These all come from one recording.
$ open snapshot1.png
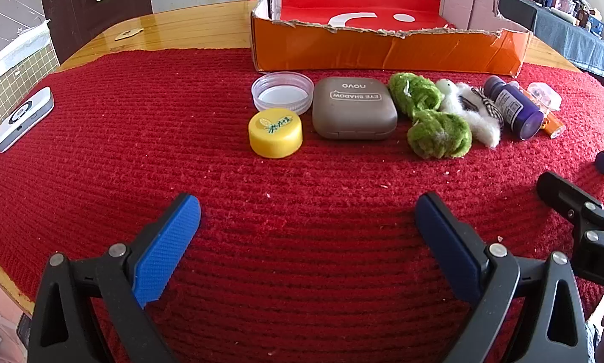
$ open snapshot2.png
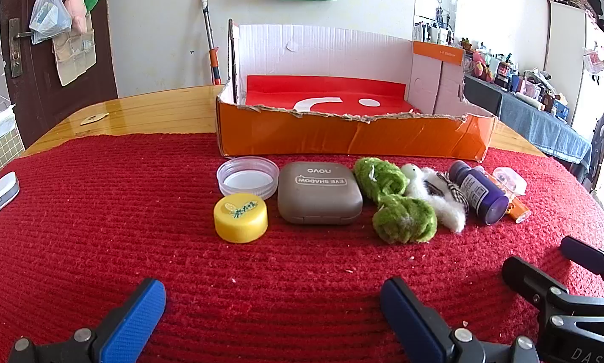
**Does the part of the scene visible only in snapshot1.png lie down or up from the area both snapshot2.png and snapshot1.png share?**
down

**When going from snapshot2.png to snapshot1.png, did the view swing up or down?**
down

